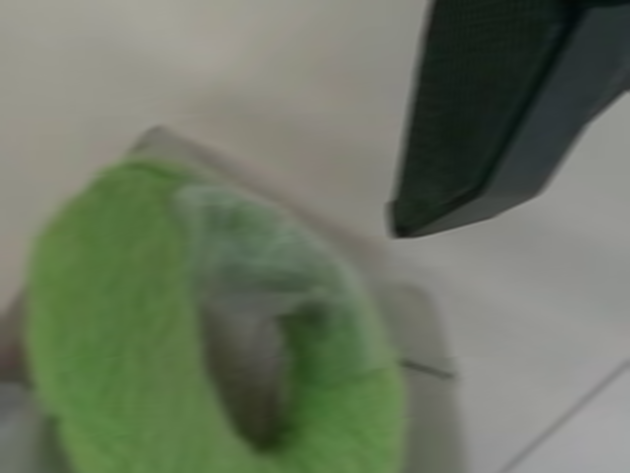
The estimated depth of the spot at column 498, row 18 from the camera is 7cm.
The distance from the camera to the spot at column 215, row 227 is 11cm.
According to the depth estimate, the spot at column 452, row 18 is 8cm from the camera.
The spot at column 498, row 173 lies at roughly 8cm from the camera.
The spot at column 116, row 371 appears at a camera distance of 9cm.
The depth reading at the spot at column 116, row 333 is 9cm.
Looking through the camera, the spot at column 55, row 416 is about 9cm away.
